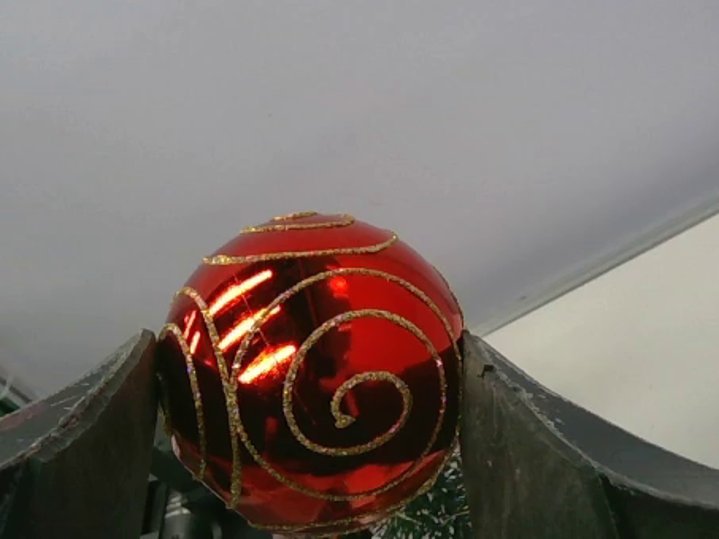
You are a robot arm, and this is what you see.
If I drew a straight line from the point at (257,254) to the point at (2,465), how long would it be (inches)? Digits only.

2.8

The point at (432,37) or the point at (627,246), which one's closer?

point at (432,37)

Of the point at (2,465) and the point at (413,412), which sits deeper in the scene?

point at (413,412)

